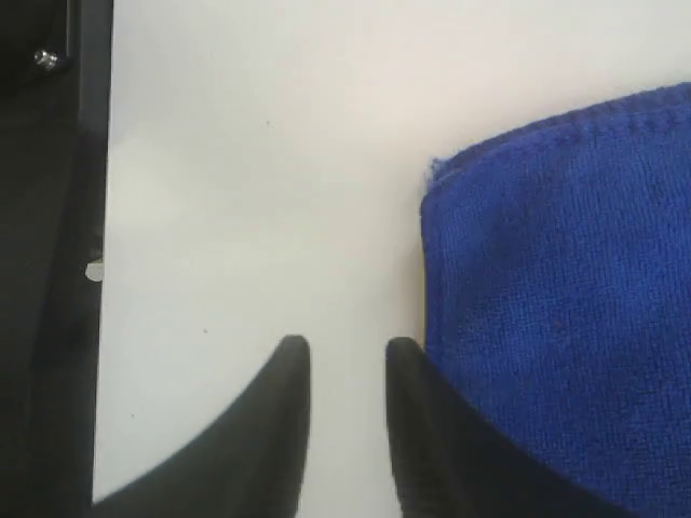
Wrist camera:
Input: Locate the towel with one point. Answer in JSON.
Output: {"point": [561, 281]}
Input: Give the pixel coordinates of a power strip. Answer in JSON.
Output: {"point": null}
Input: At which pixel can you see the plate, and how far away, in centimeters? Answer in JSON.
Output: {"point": null, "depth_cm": null}
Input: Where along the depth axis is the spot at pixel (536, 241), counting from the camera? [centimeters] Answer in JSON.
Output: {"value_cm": 15.0}
